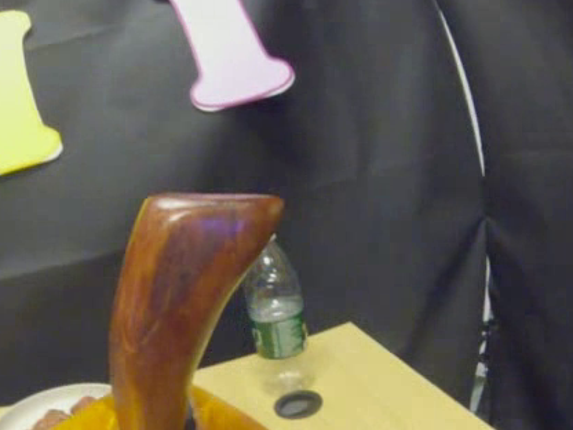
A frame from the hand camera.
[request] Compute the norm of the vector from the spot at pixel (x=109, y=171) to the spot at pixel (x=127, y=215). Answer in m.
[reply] About 0.079 m.
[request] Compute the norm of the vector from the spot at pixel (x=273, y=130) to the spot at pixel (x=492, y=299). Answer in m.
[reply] About 0.608 m.
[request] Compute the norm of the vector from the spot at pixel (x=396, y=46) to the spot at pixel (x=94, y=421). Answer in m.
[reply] About 0.789 m.
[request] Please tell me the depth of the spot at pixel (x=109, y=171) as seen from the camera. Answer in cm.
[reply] About 60.8 cm.
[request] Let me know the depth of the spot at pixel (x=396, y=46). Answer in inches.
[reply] About 28.8 in.
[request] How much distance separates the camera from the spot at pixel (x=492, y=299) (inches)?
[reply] About 33.9 in.
